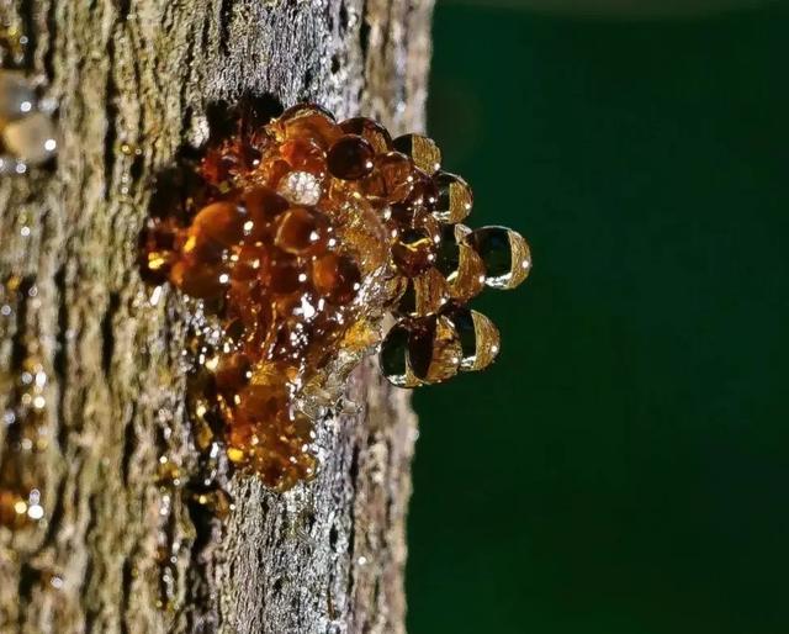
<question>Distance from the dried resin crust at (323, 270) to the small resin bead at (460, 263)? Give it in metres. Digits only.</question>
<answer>0.025</answer>
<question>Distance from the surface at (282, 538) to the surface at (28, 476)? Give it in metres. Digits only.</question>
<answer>0.058</answer>
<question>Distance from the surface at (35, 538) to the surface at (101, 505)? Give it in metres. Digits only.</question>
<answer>0.010</answer>
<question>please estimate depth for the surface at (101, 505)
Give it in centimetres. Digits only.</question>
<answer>15.6</answer>
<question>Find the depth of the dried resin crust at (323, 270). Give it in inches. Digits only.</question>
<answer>6.4</answer>
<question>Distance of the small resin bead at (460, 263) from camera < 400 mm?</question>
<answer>Yes.</answer>
